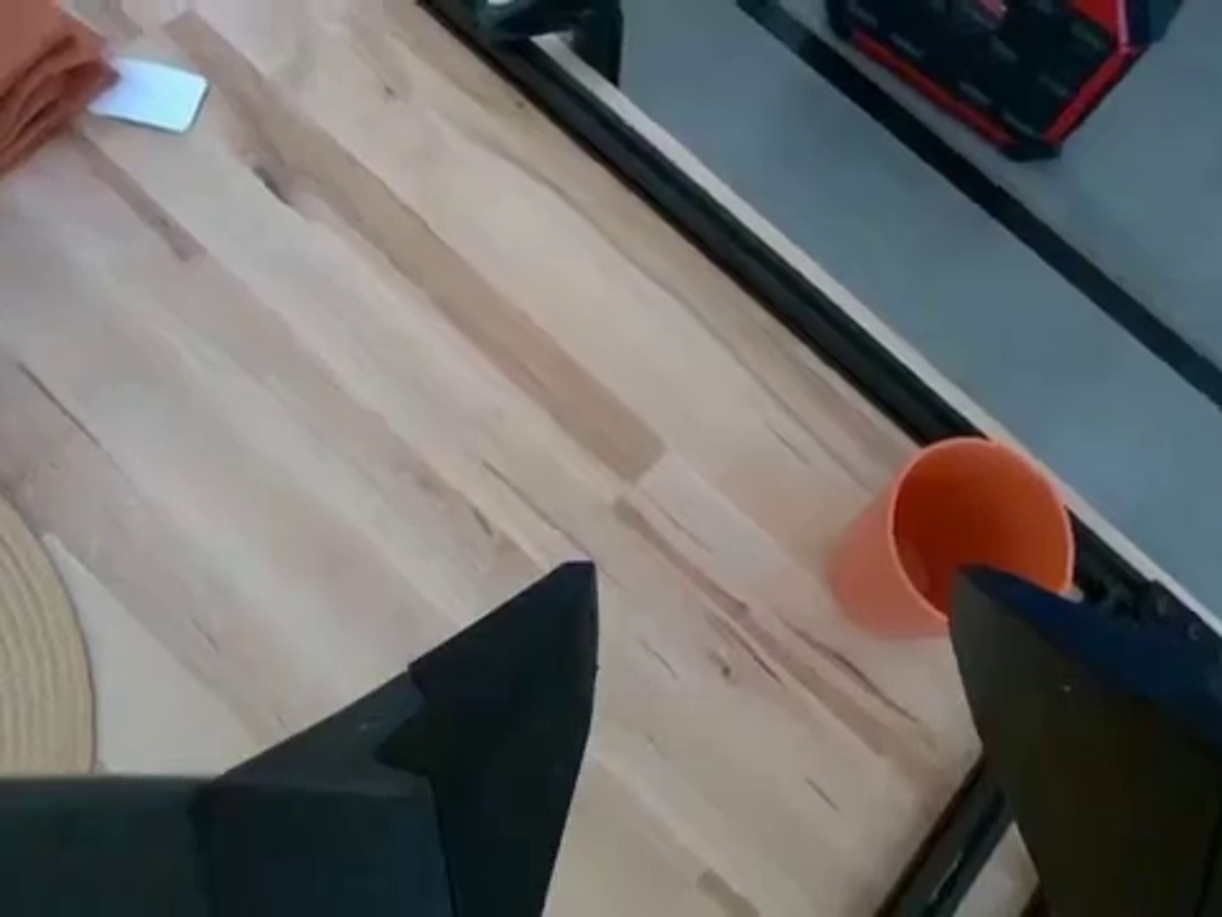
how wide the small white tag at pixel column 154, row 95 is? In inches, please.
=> approx. 1.7 inches
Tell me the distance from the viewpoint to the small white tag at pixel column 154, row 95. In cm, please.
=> approx. 41.9 centimeters
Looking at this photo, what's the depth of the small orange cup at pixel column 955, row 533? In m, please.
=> approx. 0.384 meters
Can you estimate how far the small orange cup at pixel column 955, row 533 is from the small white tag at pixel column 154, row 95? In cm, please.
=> approx. 45.6 centimeters
